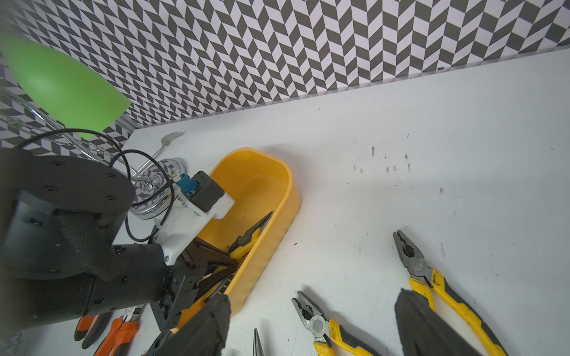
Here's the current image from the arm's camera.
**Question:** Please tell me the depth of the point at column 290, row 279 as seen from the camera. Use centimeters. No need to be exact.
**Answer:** 29 cm

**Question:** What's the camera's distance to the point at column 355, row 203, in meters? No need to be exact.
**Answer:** 0.31 m

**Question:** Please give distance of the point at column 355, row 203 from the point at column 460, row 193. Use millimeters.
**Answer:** 140 mm

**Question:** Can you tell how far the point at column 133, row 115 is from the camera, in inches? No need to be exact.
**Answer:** 27 in

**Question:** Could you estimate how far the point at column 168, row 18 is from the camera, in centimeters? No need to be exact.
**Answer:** 41 cm

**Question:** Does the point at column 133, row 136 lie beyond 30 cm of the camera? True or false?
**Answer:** True

